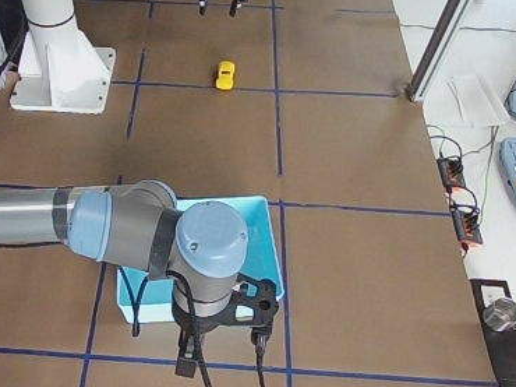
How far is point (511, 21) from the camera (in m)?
1.83
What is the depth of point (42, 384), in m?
0.99
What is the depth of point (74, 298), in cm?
109.4
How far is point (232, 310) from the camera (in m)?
0.64
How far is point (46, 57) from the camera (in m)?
1.35
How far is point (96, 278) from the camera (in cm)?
112.0
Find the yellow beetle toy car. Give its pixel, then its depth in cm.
(226, 69), 146.4 cm
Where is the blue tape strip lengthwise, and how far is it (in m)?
(274, 4), 1.708 m
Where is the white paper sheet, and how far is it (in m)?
(477, 106), 1.563 m
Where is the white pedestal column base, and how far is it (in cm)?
(59, 66), 137.1 cm
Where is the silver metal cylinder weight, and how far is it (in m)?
(501, 315), 1.086 m
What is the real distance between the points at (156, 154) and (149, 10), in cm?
62.6
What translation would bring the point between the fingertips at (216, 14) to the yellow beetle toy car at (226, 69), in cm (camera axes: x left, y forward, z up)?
-3.2, 7.0, -12.8
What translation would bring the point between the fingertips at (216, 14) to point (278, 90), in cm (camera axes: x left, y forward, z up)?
-17.8, 6.8, -18.8
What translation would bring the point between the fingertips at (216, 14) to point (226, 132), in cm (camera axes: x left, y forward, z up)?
-2.5, -2.0, -32.0
